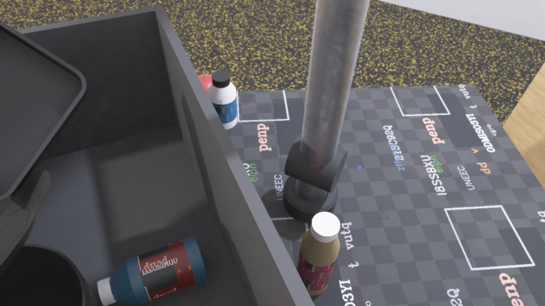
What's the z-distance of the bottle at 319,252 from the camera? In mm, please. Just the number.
437
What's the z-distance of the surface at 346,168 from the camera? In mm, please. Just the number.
659
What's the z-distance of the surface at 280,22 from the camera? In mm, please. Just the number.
2551
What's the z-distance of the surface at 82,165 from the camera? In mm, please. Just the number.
638
